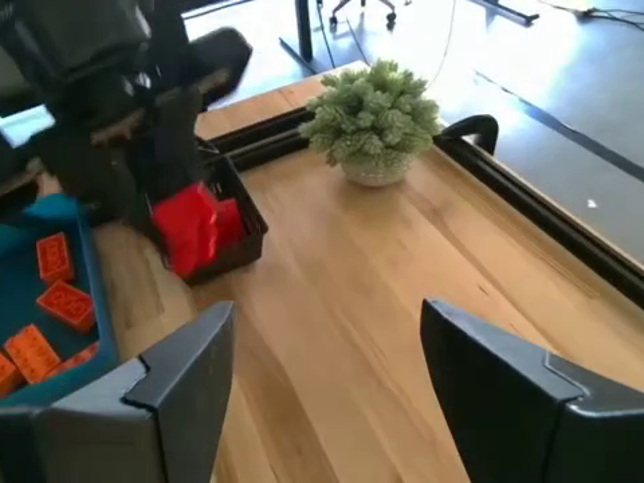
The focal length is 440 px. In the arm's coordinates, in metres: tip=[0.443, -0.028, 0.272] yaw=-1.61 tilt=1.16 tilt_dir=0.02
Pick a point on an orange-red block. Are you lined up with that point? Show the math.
Orange-red block: at (63, 301)
Where the gripper would land if it went straight down: below the picture
Error right in the picture ~ -0.286 m
Error up in the picture ~ 0.213 m
Picture right, in the arm's axes = (cos(yaw), sin(yaw)) = (cos(-1.61), sin(-1.61)) = (-0.039, -0.999)
Picture up, in the arm's axes = (-sin(yaw), cos(yaw)) = (0.999, -0.039)
Move = error right * picture right + error up * picture up = -0.286 * (-0.039, -0.999) + 0.213 * (0.999, -0.039) = (0.224, 0.277) m
New position = tip + move = (0.443, -0.028) + (0.224, 0.277) = (0.667, 0.249) m
Length of the move = sqrt(0.224**2 + 0.277**2) = 0.356 m
Lined up (within 0.02 m)? 0.356 >= 0.02, so no
